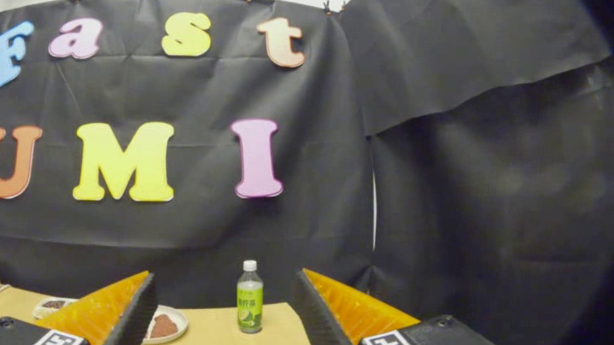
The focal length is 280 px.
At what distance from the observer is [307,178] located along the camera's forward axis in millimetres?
994

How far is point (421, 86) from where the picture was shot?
792 mm

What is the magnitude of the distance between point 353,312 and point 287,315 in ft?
2.213

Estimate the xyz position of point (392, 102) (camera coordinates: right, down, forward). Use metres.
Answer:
(0.320, -0.273, 0.927)

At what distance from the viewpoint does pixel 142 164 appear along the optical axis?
77.0 cm

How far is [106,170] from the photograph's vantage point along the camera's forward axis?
0.708m

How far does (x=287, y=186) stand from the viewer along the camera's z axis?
3.162 feet

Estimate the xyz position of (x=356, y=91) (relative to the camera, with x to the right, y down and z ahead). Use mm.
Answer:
(223, -369, 1096)

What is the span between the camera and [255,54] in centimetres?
98.3

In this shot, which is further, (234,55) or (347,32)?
(347,32)

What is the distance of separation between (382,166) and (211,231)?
2.176ft

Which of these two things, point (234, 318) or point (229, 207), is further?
point (229, 207)

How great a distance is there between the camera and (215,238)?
838 mm

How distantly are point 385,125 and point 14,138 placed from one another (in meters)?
1.333

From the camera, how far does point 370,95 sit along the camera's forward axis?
1.034m

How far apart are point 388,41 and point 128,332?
109.2cm

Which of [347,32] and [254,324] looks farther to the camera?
[347,32]

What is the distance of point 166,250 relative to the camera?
0.765m

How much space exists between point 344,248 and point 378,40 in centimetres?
89.2

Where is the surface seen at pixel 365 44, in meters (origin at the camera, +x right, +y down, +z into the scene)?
(0.282, -0.575, 1.008)

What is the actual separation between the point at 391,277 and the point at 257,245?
0.527 metres
